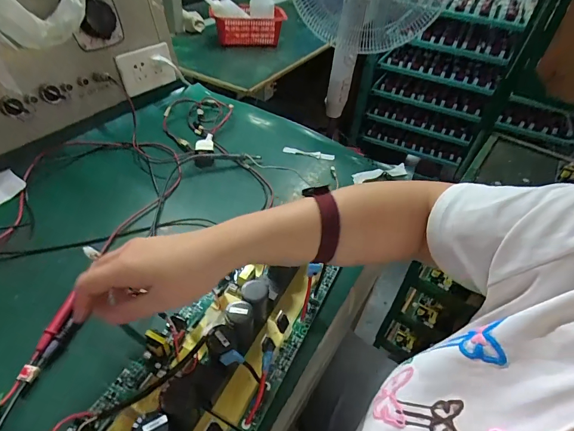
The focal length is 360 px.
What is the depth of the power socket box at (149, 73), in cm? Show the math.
Opposite edges: (119, 73), (170, 55)
True span ≈ 10.7 cm
Span in pixels = √((170 − 119)² + (73 − 55)²) = 54 px
Distance = focal length × true span / span in pixels = 360 × 10.7 / 54 = 71.3 cm
